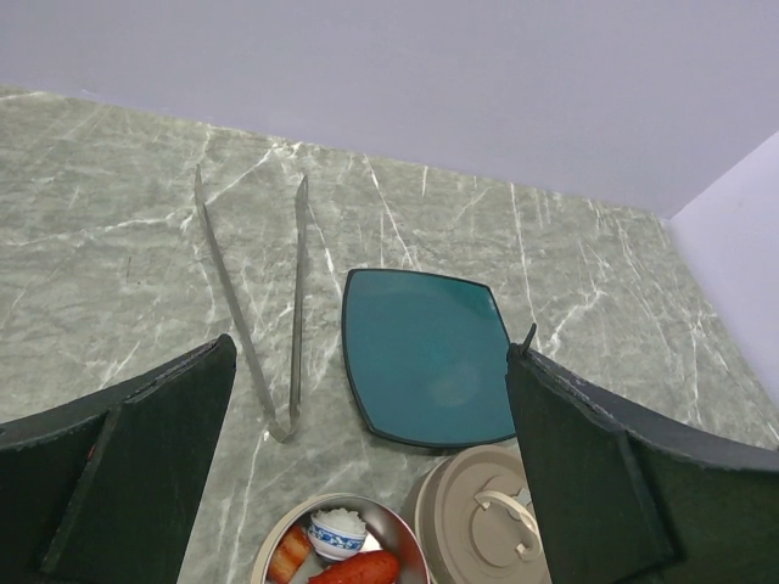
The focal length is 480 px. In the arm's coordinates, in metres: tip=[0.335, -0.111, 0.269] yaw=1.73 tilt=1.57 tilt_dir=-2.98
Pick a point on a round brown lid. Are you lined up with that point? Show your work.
Round brown lid: pixel (485, 540)
Going straight down, the gripper lands at: (239, 529)
Offset right in the picture ≈ 0.159 m
Offset up in the picture ≈ -0.004 m
Picture right, in the arm's axes = (cos(yaw), sin(yaw)) = (cos(1.73), sin(1.73)) = (-0.159, 0.987)
Picture up, in the arm's axes = (-sin(yaw), cos(yaw)) = (-0.987, -0.159)
Move = offset right * picture right + offset up * picture up = 0.159 * (-0.159, 0.987) + (-0.004) * (-0.987, -0.159) = (-0.021, 0.158) m
Goal = tip + move = (0.335, -0.111) + (-0.021, 0.158) = (0.314, 0.047) m
Distance to move = sqrt((-0.021)^2 + 0.158^2) = 0.159 m
Lined up (within 0.02 m)? 0.159 >= 0.02, so no
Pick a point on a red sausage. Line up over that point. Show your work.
Red sausage: pixel (371, 566)
Going straight down, the gripper lands at: (239, 529)
Offset right in the picture ≈ 0.087 m
Offset up in the picture ≈ -0.021 m
Picture right, in the arm's axes = (cos(yaw), sin(yaw)) = (cos(1.73), sin(1.73)) = (-0.159, 0.987)
Picture up, in the arm's axes = (-sin(yaw), cos(yaw)) = (-0.987, -0.159)
Move = offset right * picture right + offset up * picture up = 0.087 * (-0.159, 0.987) + (-0.021) * (-0.987, -0.159) = (0.007, 0.089) m
Goal = tip + move = (0.335, -0.111) + (0.007, 0.089) = (0.342, -0.022) m
Distance to move = sqrt(0.007^2 + 0.089^2) = 0.089 m
Lined up already (within 0.02 m)? 0.089 >= 0.02, so no
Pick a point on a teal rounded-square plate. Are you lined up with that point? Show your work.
Teal rounded-square plate: pixel (426, 340)
Going straight down, the gripper lands at: (239, 529)
Offset right in the picture ≈ 0.142 m
Offset up in the picture ≈ 0.184 m
Picture right, in the arm's axes = (cos(yaw), sin(yaw)) = (cos(1.73), sin(1.73)) = (-0.159, 0.987)
Picture up, in the arm's axes = (-sin(yaw), cos(yaw)) = (-0.987, -0.159)
Move = offset right * picture right + offset up * picture up = 0.142 * (-0.159, 0.987) + 0.184 * (-0.987, -0.159) = (-0.204, 0.111) m
Goal = tip + move = (0.335, -0.111) + (-0.204, 0.111) = (0.131, 0.000) m
Distance to move = sqrt((-0.204)^2 + 0.111^2) = 0.232 m
Lined up (within 0.02 m)? 0.232 >= 0.02, so no
